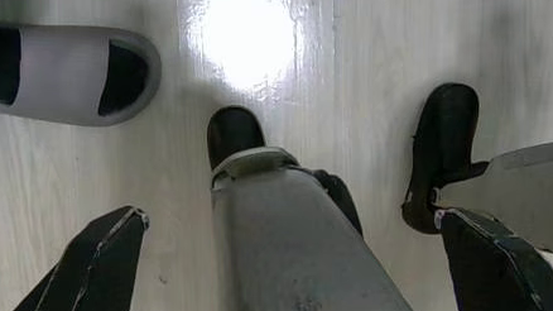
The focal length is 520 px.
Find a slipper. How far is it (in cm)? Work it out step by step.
Pixel: (78, 75)
Opposite edges: (39, 118), (45, 27)
Apparent size = √((45 - 39)² + (118 - 27)²) = 91 px
True size ≈ 9.8 cm
Distance from the camera = focal length · true size / apparent size = 520 · 9.8 / 91 = 56.0 cm
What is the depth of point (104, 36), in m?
0.558
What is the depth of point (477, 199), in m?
0.488
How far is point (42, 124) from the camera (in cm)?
59.5
